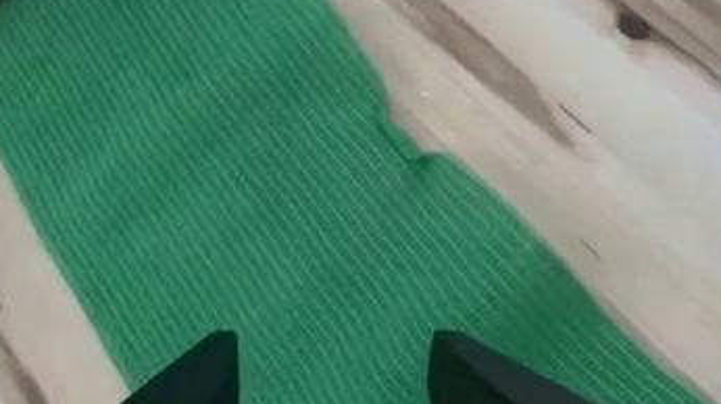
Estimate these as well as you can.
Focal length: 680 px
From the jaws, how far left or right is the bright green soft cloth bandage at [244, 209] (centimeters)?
left by 1.9 cm

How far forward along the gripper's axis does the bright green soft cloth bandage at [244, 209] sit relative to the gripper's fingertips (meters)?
0.071 m

